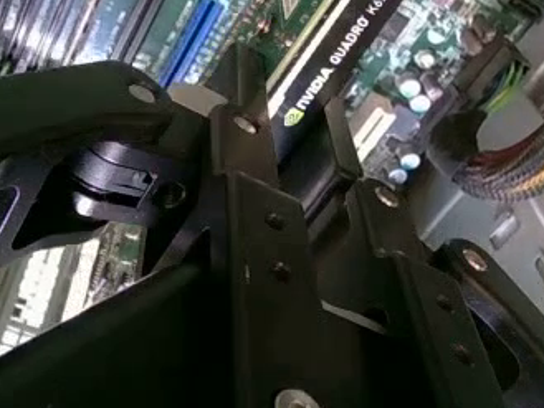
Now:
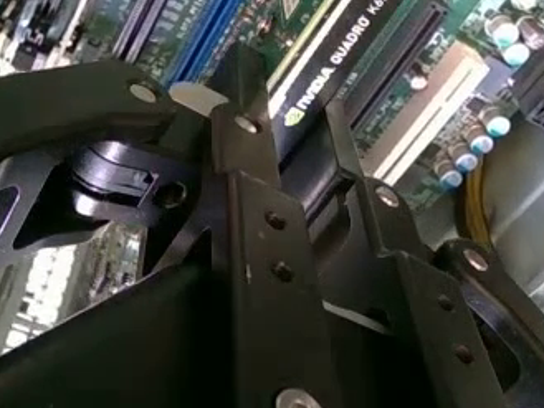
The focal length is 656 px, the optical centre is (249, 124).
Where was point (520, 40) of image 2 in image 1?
[421, 93]
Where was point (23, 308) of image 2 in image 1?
[17, 313]
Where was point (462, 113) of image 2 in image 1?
[381, 149]
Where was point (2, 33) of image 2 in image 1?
out of view
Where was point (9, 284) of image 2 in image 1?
[5, 289]
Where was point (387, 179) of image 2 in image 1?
hidden
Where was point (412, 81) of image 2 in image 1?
hidden
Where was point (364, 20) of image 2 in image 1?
moved
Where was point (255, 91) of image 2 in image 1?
on the gripper
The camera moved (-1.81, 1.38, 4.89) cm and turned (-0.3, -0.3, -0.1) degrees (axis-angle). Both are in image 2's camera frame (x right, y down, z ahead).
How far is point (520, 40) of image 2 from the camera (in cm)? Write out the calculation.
Match in image 1: (421, 93)
Lens distortion: small
Corrected for the turn = (421, 93) rotated by (0.3, 0.3, 0.1) degrees = (425, 90)
Parallax in x = 425 - 520 = -95 px
Pixels from centre = 425 - 249 = 176 px
Depth = (focal length * move right - pixels from centre * move ahead) / parallax = (656 * (-1.81) - 176 * 4.89) / (-95) = (-1187.36 - 860.64) / (-95) = -2048 / (-95) = 21.6 cm
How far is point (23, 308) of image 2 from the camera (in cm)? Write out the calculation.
Match in image 1: (17, 313)
Lens distortion: small
Corrected for the turn = (17, 313) rotated by (0.3, 0.3, 0.1) degrees = (21, 309)
Parallax in x = 21 - 23 = -2 px, too small to triangulate
Estimated depth ~ 20.3 cm
